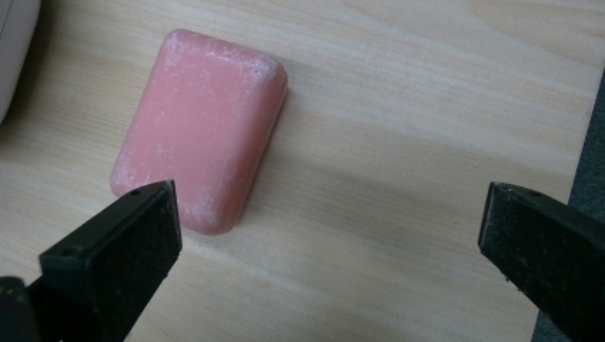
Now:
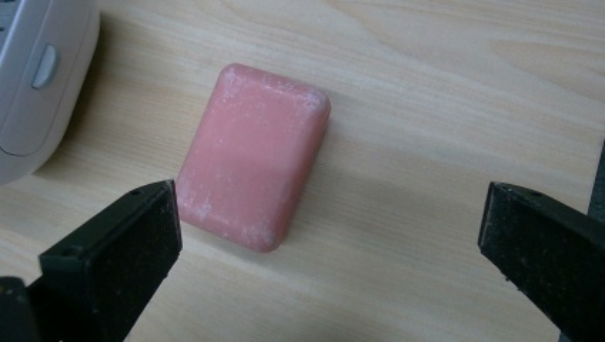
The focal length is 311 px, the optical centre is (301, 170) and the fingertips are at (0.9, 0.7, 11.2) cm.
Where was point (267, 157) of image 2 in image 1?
[211, 130]
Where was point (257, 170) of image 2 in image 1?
[200, 145]
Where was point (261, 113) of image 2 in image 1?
[205, 82]
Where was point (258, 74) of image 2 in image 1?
[203, 40]
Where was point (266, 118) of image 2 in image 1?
[209, 88]
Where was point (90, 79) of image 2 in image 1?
[37, 52]
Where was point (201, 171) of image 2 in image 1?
[142, 147]
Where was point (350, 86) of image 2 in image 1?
[312, 54]
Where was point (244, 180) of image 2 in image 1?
[186, 156]
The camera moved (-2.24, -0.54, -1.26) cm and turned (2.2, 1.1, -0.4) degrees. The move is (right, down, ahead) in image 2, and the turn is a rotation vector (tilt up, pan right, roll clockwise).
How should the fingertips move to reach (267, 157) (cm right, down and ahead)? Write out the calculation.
Same point in image 1: (211, 130)
Lens distortion: small
Without the rotation = (211, 130) rotated by (-2.2, -1.1, 0.4) degrees = (205, 141)
Parallax in x = 205 - 267 = -62 px
Pixels from centre = 205 - 301 = -96 px
Depth = (focal length · move right - pixels from centre · move ahead) / parallax = (311 · (-2.24) - (-96) · (-1.26)) / (-62) = (-696.64 - 120.96) / (-62) = -817.6 / (-62) = 13.2 cm
Right of the camera = (x - centre x) · depth / focal length = (267 - 301) · 13.2 / 311 = -1.4 cm
Down from the camera = (y - centre y) · depth / focal length = (157 - 170) · 13.2 / 311 = -0.6 cm
Offset = (right, down, depth) - fingertips = (-1.4, -0.6, 13.2) - (0.9, 0.7, 11.2) = (-2.3, -1.3, 2.0) cm
Between the fingers? no
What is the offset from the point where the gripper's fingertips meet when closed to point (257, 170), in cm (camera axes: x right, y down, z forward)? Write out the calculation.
Same point in image 1: (200, 145)
Lens distortion: small
Without the rotation = (200, 145) rotated by (-2.2, -1.1, 0.4) degrees = (194, 156)
Parallax in x = 194 - 257 = -63 px
Pixels from centre = 194 - 301 = -107 px
Depth = (focal length · move right - pixels from centre · move ahead) / parallax = (311 · (-2.24) - (-107) · (-1.26)) / (-63) = (-696.64 - 134.82) / (-63) = -831.46 / (-63) = 13.2 cm
Right of the camera = (x - centre x) · depth / focal length = (257 - 301) · 13.2 / 311 = -1.9 cm
Down from the camera = (y - centre y) · depth / focal length = (170 - 170) · 13.2 / 311 = 0.0 cm
Offset = (right, down, depth) - fingertips = (-1.9, 0.0, 13.2) - (0.9, 0.7, 11.2) = (-2.8, -0.7, 2.0) cm
Between the fingers? no
